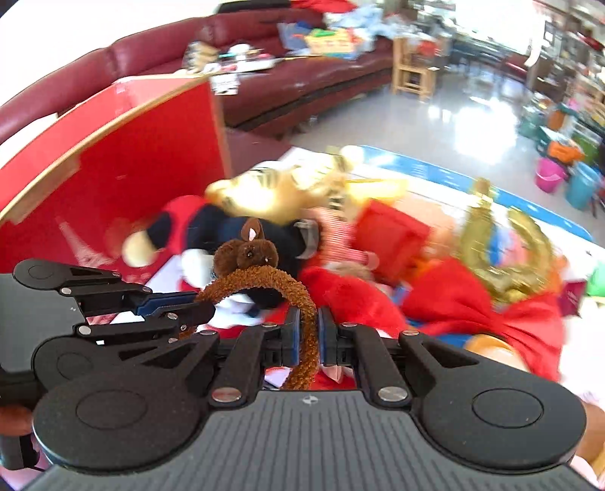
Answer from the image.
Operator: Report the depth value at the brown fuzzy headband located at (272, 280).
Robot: 5.3 inches.
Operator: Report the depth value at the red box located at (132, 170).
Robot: 10.2 inches.
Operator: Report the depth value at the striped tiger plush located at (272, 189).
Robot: 12.1 inches.
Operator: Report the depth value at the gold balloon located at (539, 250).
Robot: 8.6 inches.
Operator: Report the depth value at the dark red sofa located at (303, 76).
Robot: 54.4 inches.
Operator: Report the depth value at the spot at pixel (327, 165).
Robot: 12.7 inches.
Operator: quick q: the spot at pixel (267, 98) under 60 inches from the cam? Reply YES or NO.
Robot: YES.
